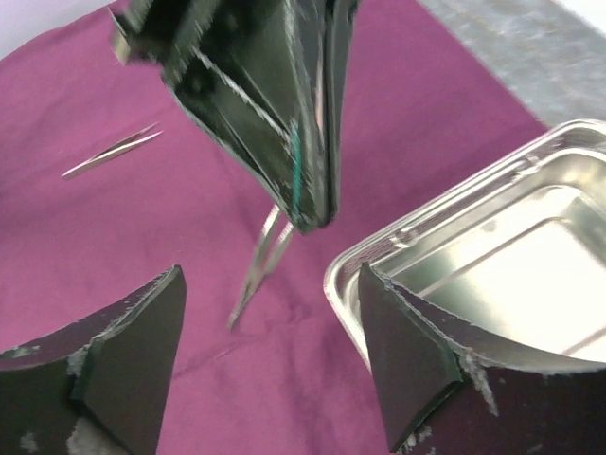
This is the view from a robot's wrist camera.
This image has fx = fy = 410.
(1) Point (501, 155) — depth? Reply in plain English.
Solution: Estimated at 16 inches.
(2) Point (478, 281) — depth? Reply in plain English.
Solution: Estimated at 14 inches.
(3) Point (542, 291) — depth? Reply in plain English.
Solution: Estimated at 13 inches.
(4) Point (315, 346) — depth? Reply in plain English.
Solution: Estimated at 14 inches.
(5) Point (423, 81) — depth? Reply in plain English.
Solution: Estimated at 18 inches.
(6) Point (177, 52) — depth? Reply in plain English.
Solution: Estimated at 6 inches.
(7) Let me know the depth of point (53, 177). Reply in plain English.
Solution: 19 inches, roughly.
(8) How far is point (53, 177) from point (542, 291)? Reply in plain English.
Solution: About 21 inches, straight-line.
